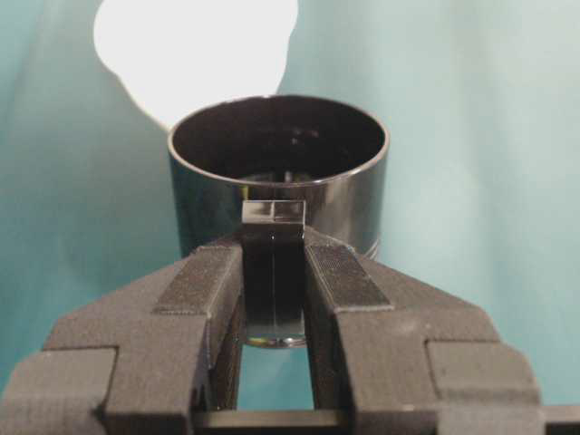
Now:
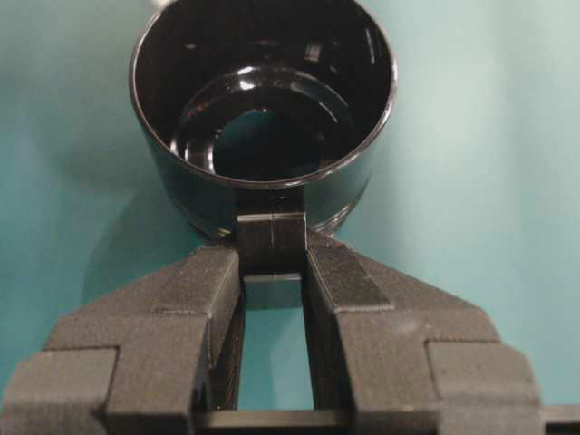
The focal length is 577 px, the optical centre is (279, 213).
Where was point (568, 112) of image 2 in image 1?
[535, 214]
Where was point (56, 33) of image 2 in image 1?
[84, 156]
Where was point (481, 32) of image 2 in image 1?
[455, 144]
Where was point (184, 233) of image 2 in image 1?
hidden
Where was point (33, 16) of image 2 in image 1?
[64, 142]
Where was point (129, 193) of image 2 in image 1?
hidden
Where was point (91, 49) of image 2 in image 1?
[114, 169]
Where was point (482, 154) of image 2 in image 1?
[460, 254]
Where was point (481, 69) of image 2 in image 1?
[456, 177]
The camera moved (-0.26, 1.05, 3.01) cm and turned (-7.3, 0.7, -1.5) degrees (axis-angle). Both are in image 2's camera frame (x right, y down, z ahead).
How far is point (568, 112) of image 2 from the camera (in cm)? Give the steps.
Same point in image 1: (535, 214)
Lens distortion: small
Without the rotation = (535, 214) rotated by (7.3, -0.7, 1.5) degrees = (529, 147)
Disparity in x = 529 − 568 = -39 px
Pixels from centre = 529 − 279 = 250 px
Depth = (focal length × move right − pixels from centre × move ahead) ÷ disparity = (577 × (-0.26) − 250 × 3.01) ÷ (-39) = (-150.02 − 752.5) ÷ (-39) = -902.52 ÷ (-39) = 23.1 cm
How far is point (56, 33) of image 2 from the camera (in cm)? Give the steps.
Same point in image 1: (84, 156)
Lens distortion: small
Without the rotation = (84, 156) rotated by (7.3, -0.7, 1.5) degrees = (74, 75)
Disparity in y = 75 − 33 = 42 px
Pixels from centre = 75 − 213 = -138 px
Depth = (focal length × move down − pixels from centre × move ahead) ÷ disparity = (577 × 1.05 − (-138) × 3.01) ÷ 42 = (605.85 − (-415.38)) ÷ 42 = 1021.23 ÷ 42 = 24.3 cm
